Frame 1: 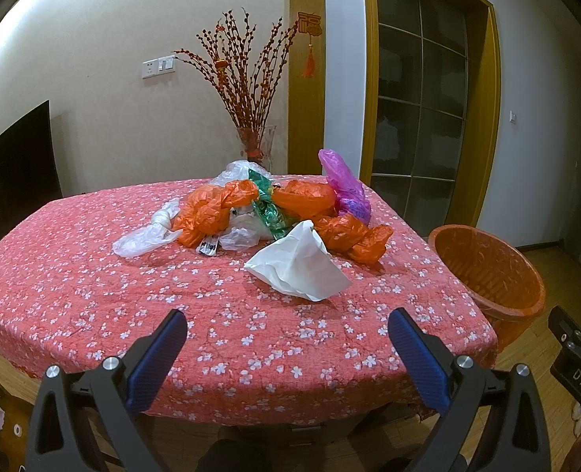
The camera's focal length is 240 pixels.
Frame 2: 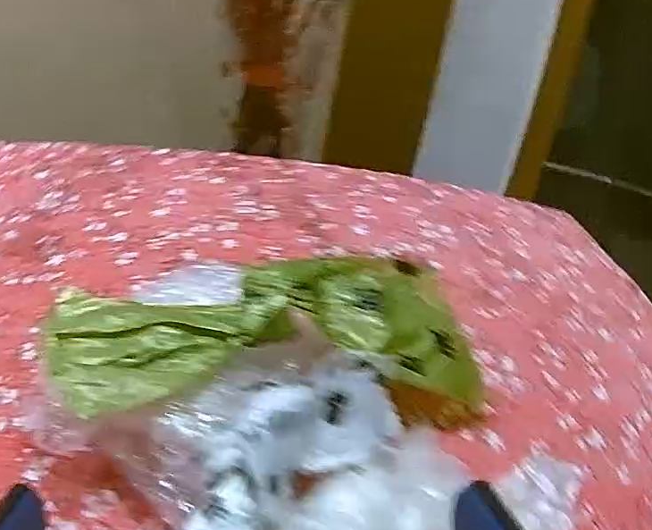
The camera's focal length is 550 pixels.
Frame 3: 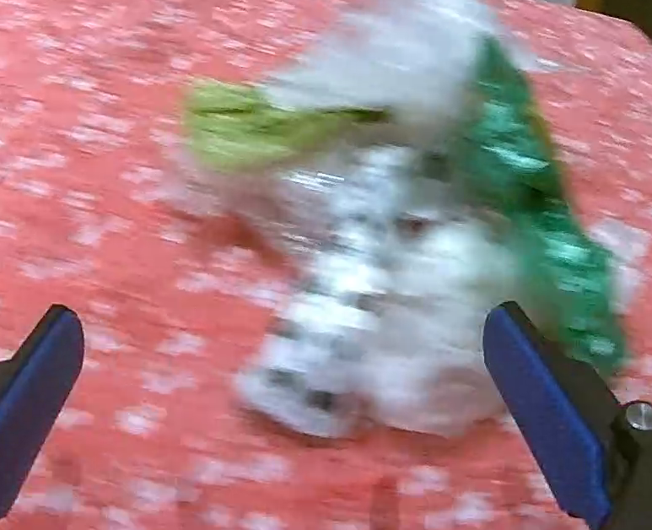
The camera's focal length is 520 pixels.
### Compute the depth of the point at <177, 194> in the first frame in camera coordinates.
Looks like 54.1 cm.

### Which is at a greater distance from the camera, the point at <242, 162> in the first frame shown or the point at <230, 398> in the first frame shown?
Looks like the point at <242, 162> in the first frame shown.

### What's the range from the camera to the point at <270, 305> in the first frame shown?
24.4 cm.

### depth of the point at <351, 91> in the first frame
The camera is 94.3 cm from the point at <351, 91> in the first frame.

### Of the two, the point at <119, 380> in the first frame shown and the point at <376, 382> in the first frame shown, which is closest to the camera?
That would be the point at <119, 380> in the first frame shown.

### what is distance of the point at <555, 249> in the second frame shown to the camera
Close to 42.4 cm.

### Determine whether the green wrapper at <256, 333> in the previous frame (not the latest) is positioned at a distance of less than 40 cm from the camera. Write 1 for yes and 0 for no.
1

